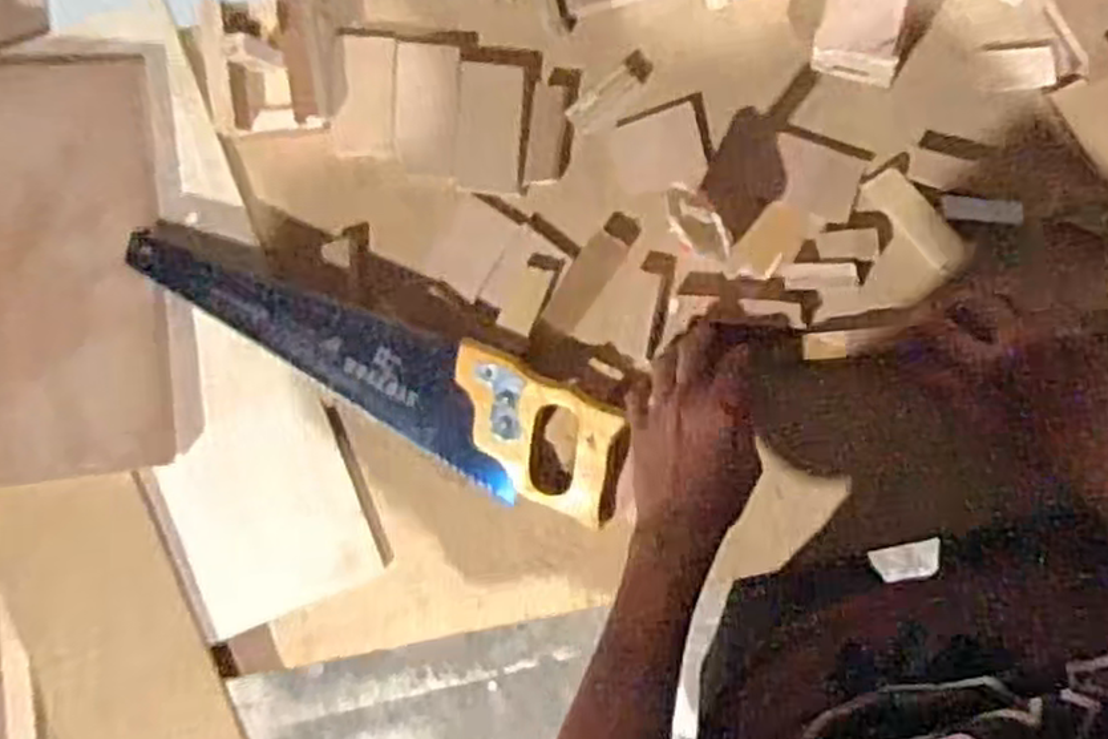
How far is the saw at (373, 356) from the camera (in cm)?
70.5
